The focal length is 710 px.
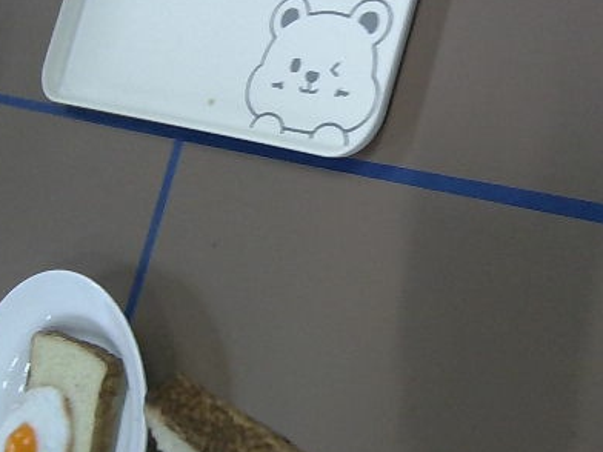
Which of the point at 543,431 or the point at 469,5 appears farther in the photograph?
the point at 469,5

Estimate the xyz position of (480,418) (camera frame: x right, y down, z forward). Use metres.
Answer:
(0.095, 0.102, 0.376)

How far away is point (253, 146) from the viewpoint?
515mm

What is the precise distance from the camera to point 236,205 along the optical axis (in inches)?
20.30

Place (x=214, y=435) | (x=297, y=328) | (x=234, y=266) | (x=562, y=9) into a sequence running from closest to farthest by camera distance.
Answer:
1. (x=214, y=435)
2. (x=562, y=9)
3. (x=297, y=328)
4. (x=234, y=266)

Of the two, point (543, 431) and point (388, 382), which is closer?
point (543, 431)

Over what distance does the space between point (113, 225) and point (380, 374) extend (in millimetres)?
282

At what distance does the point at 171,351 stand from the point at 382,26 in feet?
0.89

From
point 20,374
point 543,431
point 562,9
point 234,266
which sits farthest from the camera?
point 20,374

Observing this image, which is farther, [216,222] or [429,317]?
[216,222]

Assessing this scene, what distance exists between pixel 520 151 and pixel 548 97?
0.109ft

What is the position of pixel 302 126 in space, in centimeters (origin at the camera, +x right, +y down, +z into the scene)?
(0.1, -6.8, 48.5)

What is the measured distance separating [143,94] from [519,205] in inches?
13.59

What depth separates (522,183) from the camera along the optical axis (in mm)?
385

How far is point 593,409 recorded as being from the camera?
34.2 cm

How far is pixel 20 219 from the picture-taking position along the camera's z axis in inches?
26.73

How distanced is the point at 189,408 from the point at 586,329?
238 mm

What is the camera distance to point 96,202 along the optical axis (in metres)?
0.62

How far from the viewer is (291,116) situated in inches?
19.44

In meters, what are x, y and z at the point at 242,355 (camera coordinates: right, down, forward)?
(-0.039, 0.087, 0.483)

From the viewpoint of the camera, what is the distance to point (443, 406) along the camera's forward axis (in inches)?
15.34

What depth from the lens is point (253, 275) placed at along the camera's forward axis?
1.614 feet

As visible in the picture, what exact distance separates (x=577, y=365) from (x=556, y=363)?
1.1cm
